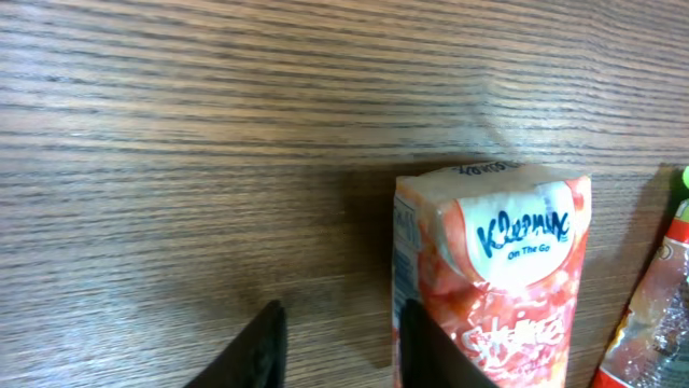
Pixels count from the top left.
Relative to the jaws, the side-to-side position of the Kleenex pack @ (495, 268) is 3.8cm to the right.
